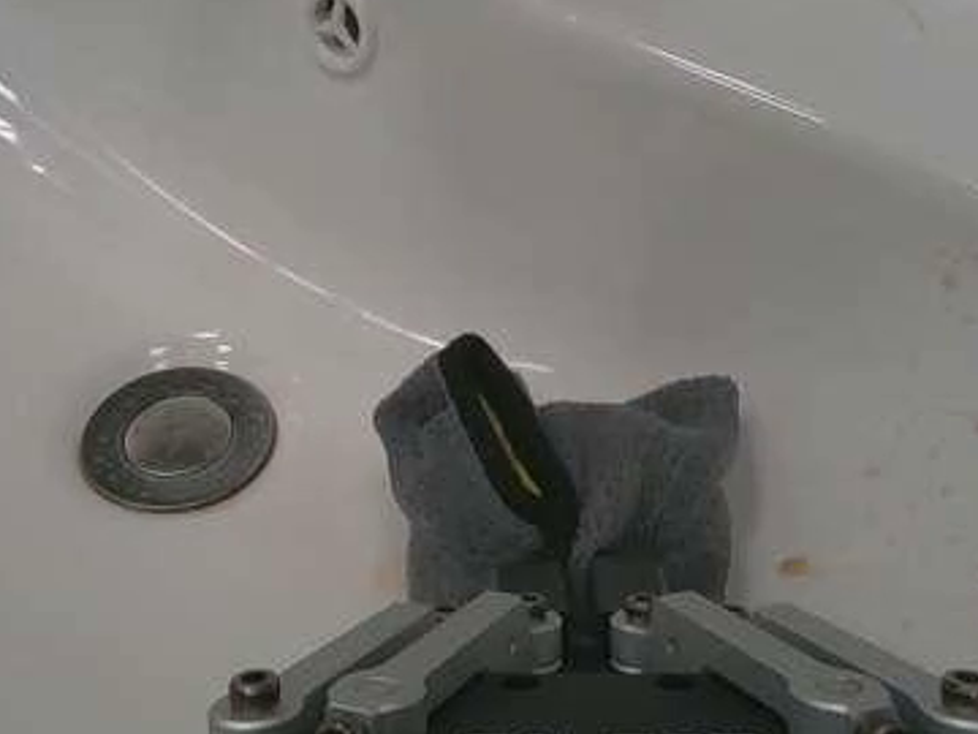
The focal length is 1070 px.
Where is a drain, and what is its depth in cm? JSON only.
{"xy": [180, 439], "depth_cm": 33.3}
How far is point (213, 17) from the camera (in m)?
0.348
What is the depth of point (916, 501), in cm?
23.5
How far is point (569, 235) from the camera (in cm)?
30.1
